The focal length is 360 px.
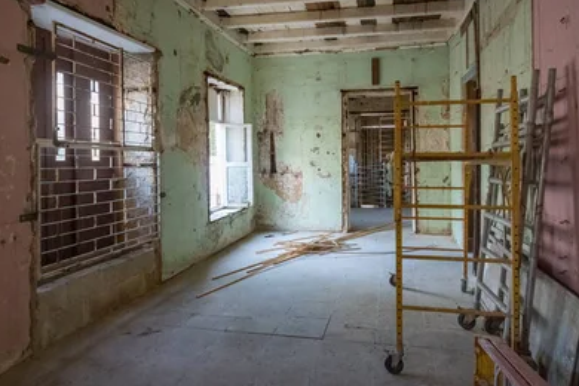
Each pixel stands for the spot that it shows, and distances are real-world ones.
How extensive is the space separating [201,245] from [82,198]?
144 cm

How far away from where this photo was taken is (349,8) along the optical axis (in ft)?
14.0

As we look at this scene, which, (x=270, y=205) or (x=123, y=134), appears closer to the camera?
(x=123, y=134)

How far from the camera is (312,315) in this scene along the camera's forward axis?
9.46 ft

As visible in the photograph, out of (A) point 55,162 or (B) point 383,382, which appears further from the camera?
(A) point 55,162

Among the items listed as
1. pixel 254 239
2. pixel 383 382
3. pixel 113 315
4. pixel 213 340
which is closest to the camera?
pixel 383 382

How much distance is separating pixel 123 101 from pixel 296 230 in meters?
3.61

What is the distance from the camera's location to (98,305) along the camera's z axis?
293 centimetres

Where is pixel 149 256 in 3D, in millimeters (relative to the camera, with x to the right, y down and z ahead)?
(-1286, 564, 3507)

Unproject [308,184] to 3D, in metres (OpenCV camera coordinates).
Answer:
(0.33, -0.16, 6.05)

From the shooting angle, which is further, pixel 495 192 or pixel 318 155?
pixel 318 155

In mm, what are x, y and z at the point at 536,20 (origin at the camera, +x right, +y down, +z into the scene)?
(1556, -1088, 2112)

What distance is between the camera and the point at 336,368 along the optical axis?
216 cm

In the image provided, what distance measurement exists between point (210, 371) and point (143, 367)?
0.41 m

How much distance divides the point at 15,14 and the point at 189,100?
1962 millimetres

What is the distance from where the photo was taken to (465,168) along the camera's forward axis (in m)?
3.09

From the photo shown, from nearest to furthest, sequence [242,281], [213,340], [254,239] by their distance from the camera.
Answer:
[213,340]
[242,281]
[254,239]

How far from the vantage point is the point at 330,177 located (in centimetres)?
596

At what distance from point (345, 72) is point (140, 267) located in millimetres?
4168

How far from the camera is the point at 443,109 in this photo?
537 centimetres

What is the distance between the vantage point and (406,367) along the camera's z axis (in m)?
2.16

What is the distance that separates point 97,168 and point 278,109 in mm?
3460

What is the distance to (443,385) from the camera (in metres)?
1.98
